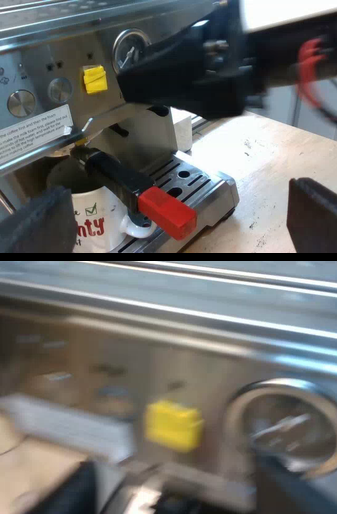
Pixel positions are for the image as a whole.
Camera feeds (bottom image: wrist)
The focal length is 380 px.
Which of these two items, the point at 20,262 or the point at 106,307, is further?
the point at 20,262

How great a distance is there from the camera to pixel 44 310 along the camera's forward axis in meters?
0.157

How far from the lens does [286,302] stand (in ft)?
0.489

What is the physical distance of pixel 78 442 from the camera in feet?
0.644

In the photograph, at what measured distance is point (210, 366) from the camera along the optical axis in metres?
0.140

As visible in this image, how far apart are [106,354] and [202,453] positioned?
6.2 centimetres

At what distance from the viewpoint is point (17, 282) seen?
16.7cm

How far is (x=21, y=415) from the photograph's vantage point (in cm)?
20.2

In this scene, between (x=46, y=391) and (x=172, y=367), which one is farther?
(x=46, y=391)

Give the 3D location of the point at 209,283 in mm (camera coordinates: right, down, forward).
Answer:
(18, -45, 166)

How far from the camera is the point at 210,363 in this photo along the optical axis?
14.0cm

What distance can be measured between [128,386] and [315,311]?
0.079 meters

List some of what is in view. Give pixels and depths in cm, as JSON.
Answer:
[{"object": "gauge", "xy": [291, 427], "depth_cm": 14.5}]

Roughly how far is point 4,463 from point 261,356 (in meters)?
0.484

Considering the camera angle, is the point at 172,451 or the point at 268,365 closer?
the point at 268,365

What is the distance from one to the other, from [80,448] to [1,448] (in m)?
0.402

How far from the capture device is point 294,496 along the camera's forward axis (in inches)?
4.06

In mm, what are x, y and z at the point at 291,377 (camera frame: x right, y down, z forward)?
(43, -3, 131)
